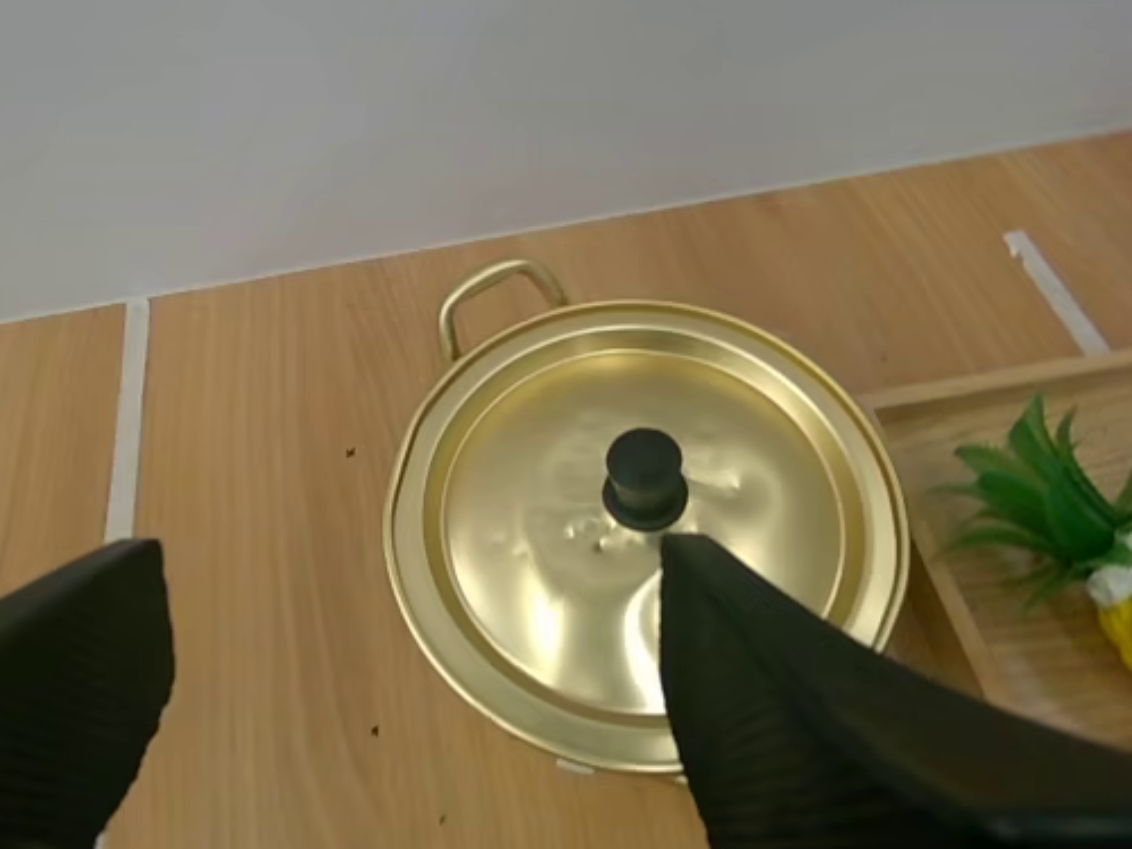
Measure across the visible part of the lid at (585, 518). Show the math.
True size ≈ 17.1 cm
Edge pixels: (399, 465), (897, 609)
Apparent size = √((897 - 399)² + (609 - 465)²) = 518 px
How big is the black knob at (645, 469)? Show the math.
True size ≈ 3.3 cm
Edge pixels: (645, 429), (645, 530)
Apparent size = 530 - 429 = 101 px
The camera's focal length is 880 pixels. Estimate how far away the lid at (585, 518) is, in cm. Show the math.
Depth = focal length · true size / apparent size = 880 · 17.1 / 518 = 29.1 cm
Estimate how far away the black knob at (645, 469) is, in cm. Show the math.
Depth = focal length · true size / apparent size = 880 · 3.3 / 101 = 28.8 cm
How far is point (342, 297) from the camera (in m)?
0.461
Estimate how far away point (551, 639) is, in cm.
27.6
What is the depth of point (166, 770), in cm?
32.3
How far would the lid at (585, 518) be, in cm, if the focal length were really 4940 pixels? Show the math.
Depth = focal length · true size / apparent size = 4940 · 17.1 / 518 = 163.1 cm
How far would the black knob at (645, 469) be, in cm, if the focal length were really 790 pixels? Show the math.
Depth = focal length · true size / apparent size = 790 · 3.3 / 101 = 25.8 cm
